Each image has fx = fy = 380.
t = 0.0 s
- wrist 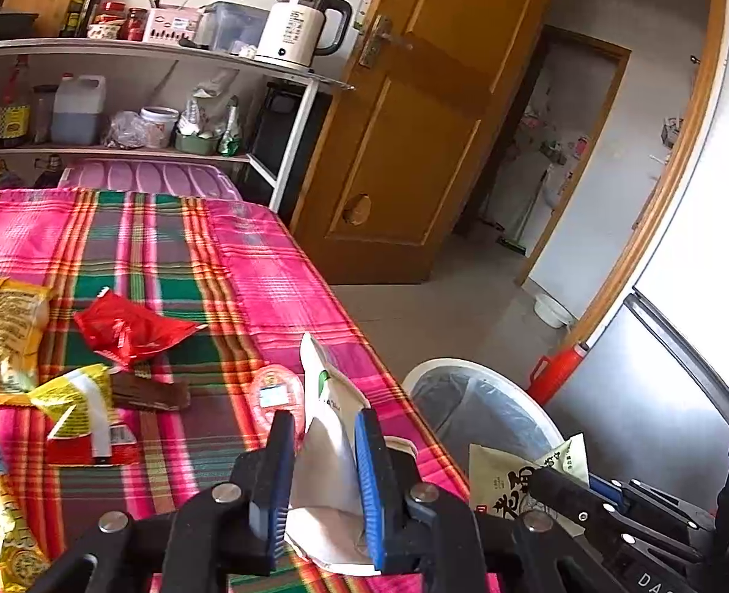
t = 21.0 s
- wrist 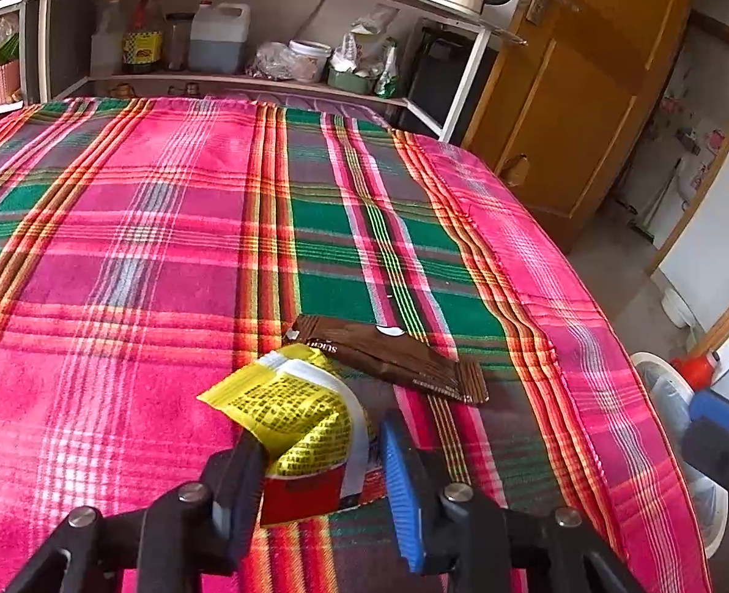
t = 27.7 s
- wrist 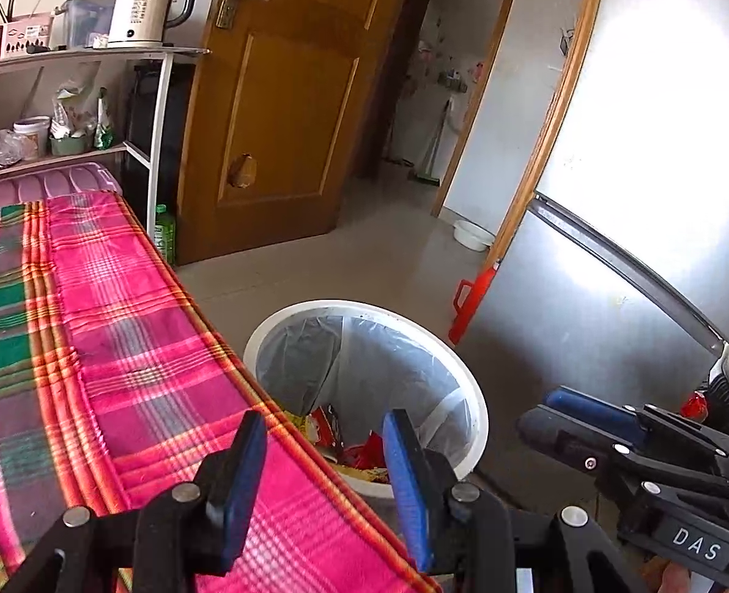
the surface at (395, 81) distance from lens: 2.64 meters.
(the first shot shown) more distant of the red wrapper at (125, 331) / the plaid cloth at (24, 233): The plaid cloth.
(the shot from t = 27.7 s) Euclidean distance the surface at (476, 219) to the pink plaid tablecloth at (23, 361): 2.55 meters.
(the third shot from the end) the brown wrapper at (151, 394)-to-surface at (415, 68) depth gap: 0.87 meters.
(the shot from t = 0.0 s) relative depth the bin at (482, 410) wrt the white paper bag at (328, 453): 0.36 meters.
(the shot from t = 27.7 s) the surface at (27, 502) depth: 0.11 meters.
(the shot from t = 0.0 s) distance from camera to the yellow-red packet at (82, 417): 0.14 meters.
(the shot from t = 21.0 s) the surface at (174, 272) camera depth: 0.16 meters.
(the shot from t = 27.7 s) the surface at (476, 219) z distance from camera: 2.45 meters.
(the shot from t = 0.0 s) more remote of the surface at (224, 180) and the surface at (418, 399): The surface at (224, 180).
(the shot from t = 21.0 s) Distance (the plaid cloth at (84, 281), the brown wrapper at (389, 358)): 0.15 meters.
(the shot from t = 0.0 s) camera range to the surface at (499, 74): 1.26 meters.
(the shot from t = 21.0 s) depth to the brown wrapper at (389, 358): 0.16 meters.
